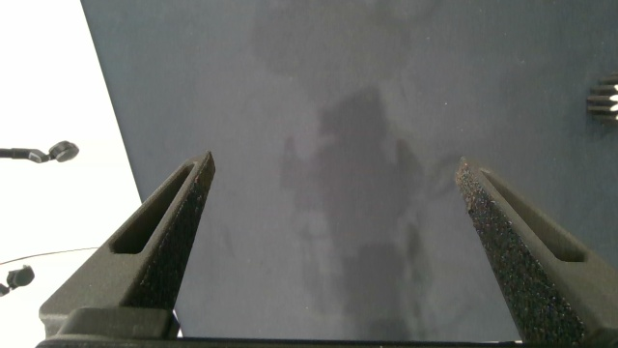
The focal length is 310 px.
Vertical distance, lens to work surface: 30 cm
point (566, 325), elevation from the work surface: 23 cm
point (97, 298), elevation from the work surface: 25 cm
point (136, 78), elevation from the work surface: 0 cm
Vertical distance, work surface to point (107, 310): 25 cm
